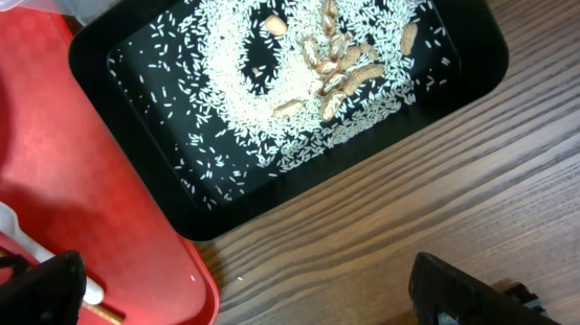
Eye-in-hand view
- Determine whether the black tray near (476, 50) is within 500 mm of the end-effector fingertips.
A. No B. Yes
- B
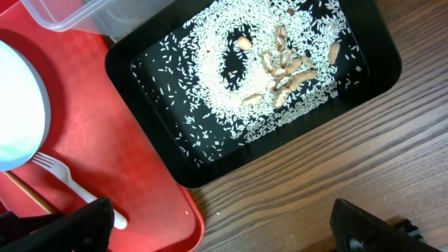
- Determine whether the plate near (25, 113) is within 260 mm of the end-effector fingertips.
A. Yes B. No
- B
